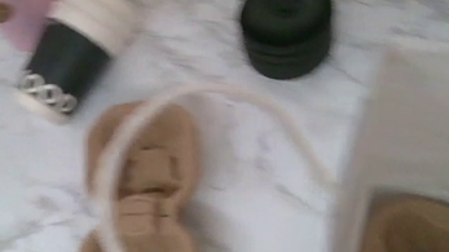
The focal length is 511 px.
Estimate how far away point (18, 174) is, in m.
0.556
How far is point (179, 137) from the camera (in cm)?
48.1
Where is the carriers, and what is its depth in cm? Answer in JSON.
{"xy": [145, 213], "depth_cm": 43.8}
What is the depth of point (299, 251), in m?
0.440
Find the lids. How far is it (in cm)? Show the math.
Location: (286, 22)
Opposite edges: (239, 26), (331, 26)
Size in pixels = 331 − 239 = 92 px
Real size ≈ 8.1 cm
Depth = focal length × real size ÷ size in pixels = 511 × 8.1 ÷ 92 = 45.0 cm
